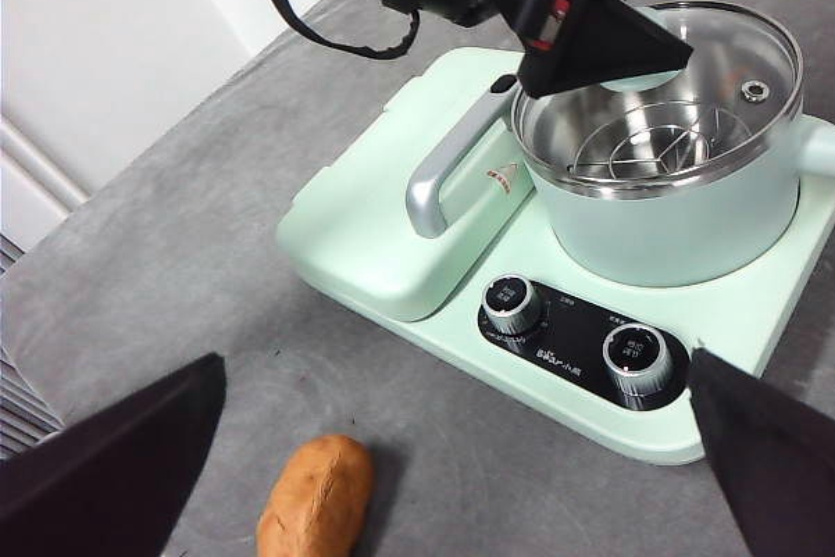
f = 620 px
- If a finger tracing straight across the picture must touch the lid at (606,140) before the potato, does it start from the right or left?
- right
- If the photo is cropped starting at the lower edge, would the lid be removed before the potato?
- no
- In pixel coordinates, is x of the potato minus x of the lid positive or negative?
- negative
